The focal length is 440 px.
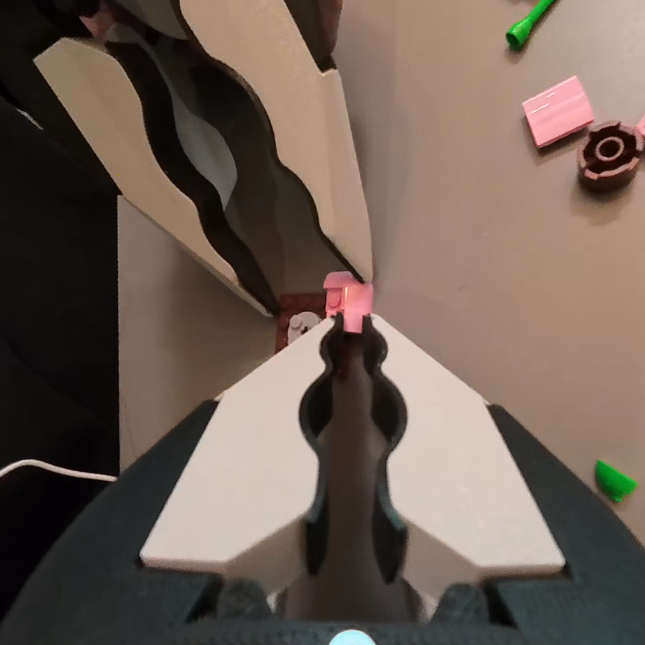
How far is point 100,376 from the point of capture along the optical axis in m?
0.237

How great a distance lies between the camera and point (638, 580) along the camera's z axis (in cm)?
5.5

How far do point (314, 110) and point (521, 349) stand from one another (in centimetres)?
9.3

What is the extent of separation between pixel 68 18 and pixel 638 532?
0.704ft

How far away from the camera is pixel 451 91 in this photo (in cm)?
16.0

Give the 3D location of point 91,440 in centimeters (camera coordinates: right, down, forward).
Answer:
(-11.4, 6.0, 22.3)

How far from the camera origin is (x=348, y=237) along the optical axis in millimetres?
145

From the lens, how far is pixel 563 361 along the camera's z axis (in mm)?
125

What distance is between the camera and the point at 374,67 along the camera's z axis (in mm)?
179

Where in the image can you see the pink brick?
[347,301]

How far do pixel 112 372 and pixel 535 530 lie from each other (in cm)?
22.9

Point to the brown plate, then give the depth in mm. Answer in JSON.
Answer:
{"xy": [294, 307], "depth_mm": 179}

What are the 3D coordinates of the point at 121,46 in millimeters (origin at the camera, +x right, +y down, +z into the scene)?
(-56, -77, 136)

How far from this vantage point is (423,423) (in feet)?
0.283

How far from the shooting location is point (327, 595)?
0.150 meters
